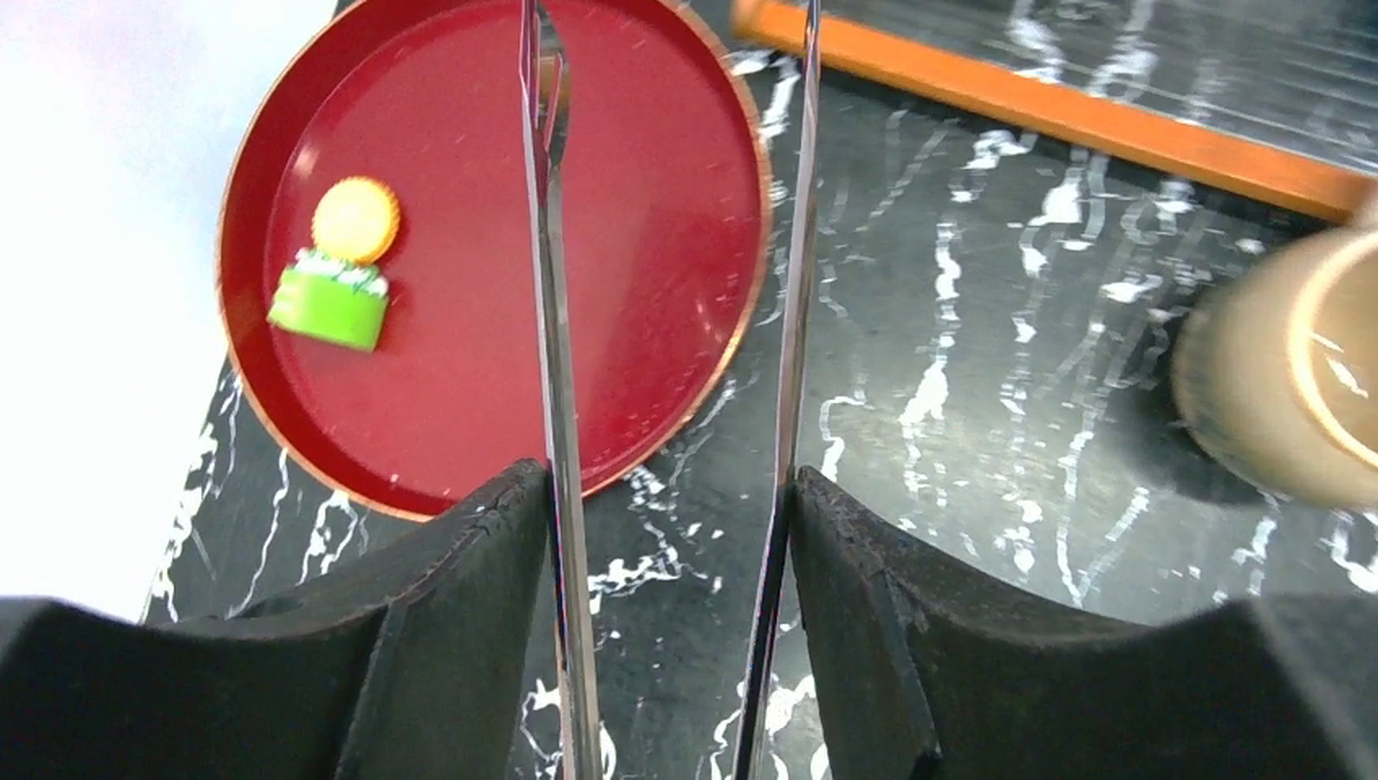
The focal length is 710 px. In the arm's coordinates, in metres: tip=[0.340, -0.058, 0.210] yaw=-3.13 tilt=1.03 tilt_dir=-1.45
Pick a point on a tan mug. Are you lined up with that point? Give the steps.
Tan mug: pixel (1274, 353)
Spot straight below the gripper: (741, 491)
Gap right in the image: about 0.185 m
Gap up in the image: about 0.044 m
Image right, in the arm's axes = (cos(yaw), sin(yaw)) = (cos(-3.13), sin(-3.13)) = (-1.000, -0.012)
Image up, in the arm's axes = (-sin(yaw), cos(yaw)) = (0.012, -1.000)
Move = gap right * image right + gap up * image up = 0.185 * (-1.000, -0.012) + 0.044 * (0.012, -1.000) = (-0.184, -0.046) m
Target = tip + move = (0.340, -0.058) + (-0.184, -0.046) = (0.156, -0.104) m
Length of the move = sqrt((-0.184)^2 + (-0.046)^2) = 0.190 m
Lined up (within 0.02 m)? 0.190 >= 0.02, so no
